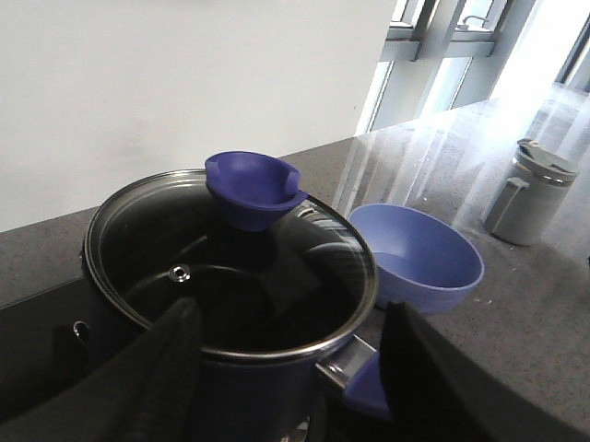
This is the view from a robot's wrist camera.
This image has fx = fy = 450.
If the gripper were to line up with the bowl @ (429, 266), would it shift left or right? Right.
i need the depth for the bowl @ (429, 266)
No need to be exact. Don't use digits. Twenty-one inches.
